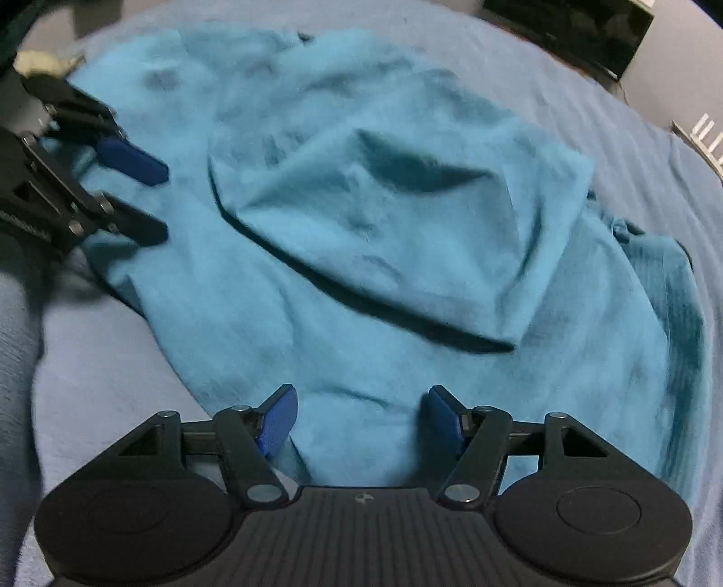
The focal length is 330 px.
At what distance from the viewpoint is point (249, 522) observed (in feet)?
0.163

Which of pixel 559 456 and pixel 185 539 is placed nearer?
pixel 185 539

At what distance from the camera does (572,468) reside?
0.061 meters

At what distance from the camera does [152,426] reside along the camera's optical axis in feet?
0.257

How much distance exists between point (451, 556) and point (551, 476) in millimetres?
31

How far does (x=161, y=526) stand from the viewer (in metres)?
0.043

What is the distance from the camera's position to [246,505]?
2.18 inches

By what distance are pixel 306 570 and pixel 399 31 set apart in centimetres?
74.6

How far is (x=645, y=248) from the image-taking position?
0.847 feet

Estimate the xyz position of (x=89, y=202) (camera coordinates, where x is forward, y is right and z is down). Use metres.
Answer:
(0.143, -0.160, -0.067)

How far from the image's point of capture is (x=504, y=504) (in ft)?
0.177

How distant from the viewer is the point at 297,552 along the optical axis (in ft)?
0.144

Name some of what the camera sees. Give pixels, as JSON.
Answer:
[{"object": "white rack", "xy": [698, 144]}]

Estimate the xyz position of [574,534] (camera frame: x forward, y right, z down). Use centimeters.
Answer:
(4.2, 3.6, 3.7)

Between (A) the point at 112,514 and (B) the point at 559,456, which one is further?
(B) the point at 559,456

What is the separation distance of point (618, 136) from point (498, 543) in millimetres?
724
